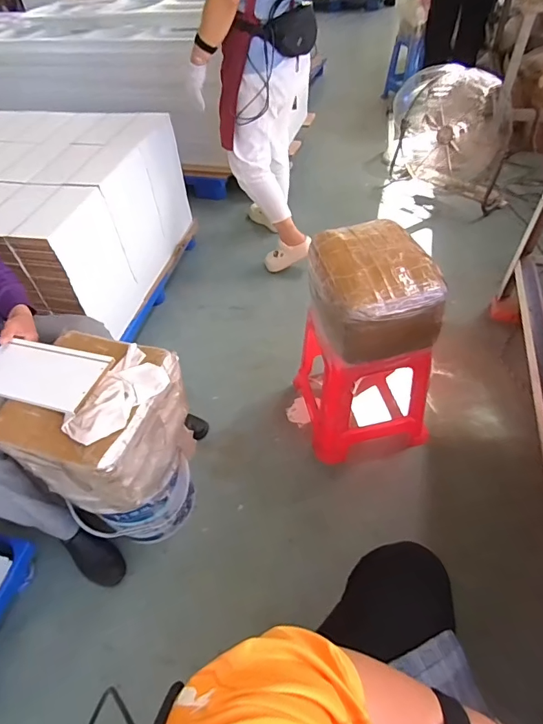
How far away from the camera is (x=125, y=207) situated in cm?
152.2

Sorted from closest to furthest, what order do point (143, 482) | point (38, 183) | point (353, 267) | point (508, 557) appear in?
point (143, 482)
point (353, 267)
point (508, 557)
point (38, 183)

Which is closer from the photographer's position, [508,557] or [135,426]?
[135,426]

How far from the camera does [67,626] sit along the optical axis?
125.8 centimetres

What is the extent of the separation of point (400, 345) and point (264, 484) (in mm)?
611

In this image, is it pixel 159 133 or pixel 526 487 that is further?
pixel 159 133

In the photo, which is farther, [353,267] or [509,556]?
[509,556]

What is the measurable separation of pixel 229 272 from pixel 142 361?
1202mm

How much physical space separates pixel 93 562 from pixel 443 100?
106.75 inches

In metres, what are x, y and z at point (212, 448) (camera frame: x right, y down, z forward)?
(-0.212, 0.307, 1.490)

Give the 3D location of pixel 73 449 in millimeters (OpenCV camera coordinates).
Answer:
(-371, 163, 779)

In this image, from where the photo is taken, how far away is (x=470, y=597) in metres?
1.20

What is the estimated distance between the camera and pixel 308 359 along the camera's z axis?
141.1cm

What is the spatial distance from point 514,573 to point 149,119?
6.623 feet

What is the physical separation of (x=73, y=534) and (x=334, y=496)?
0.77m

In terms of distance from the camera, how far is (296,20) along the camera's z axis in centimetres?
157.6

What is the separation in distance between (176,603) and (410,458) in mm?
833

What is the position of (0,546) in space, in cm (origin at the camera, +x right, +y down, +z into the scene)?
(-68.8, 46.9, 106.0)

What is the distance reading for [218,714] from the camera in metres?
0.20

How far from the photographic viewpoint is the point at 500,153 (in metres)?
2.28

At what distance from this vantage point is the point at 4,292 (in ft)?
3.64

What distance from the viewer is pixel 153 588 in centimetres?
117.3

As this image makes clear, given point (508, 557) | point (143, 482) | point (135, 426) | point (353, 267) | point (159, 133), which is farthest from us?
point (159, 133)
